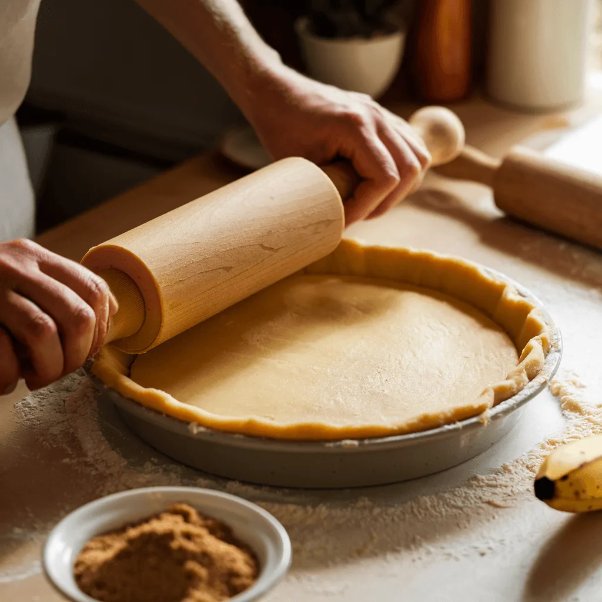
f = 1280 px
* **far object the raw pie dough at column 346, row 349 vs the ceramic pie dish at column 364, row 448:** The raw pie dough.
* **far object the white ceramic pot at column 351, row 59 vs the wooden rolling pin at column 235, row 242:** The white ceramic pot.
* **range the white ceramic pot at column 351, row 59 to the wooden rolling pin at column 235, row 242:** 43 centimeters.
